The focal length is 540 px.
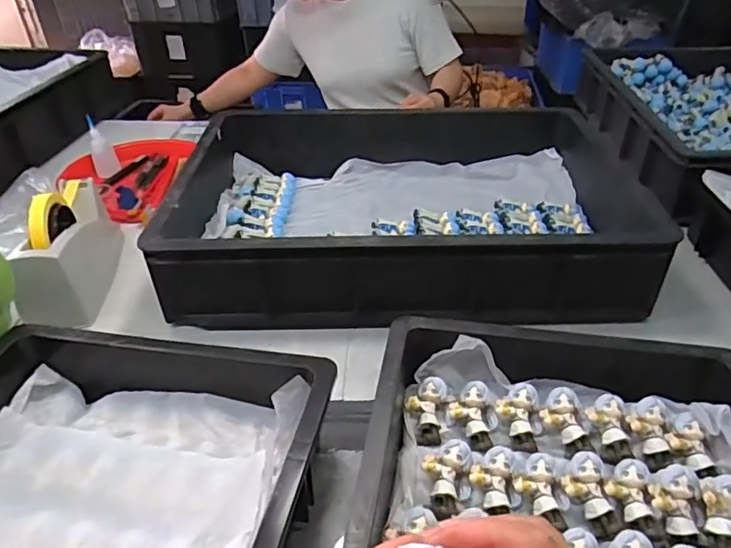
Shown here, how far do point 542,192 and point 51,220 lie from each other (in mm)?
675

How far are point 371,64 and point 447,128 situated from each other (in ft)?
1.437

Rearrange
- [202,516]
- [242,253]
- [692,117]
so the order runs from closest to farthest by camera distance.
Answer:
[202,516] → [242,253] → [692,117]

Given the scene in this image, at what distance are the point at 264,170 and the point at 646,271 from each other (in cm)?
59.1

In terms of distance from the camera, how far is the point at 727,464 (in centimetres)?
42.7

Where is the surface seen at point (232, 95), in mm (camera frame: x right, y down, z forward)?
(-356, -479, 1473)

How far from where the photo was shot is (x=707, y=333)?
2.093 feet

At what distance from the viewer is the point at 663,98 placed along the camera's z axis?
0.968m

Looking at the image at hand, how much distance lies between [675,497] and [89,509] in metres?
0.438

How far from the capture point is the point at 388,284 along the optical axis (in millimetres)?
608

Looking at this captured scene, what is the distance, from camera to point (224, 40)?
214.2cm

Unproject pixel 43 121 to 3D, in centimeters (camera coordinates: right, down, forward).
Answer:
(-57.9, -27.5, 100.5)

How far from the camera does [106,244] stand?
0.739 m

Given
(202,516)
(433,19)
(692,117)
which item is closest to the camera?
(202,516)

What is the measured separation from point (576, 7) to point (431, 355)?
172.3cm

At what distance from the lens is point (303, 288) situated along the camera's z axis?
0.590 meters

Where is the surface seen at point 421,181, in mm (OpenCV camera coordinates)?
(94, -154, 901)

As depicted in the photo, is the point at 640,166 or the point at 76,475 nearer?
the point at 76,475

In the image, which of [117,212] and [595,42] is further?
[595,42]

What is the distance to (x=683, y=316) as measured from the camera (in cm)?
67.3

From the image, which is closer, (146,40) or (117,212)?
(117,212)

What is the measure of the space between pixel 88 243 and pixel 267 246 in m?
0.268

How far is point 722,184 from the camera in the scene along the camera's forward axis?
27.51 inches
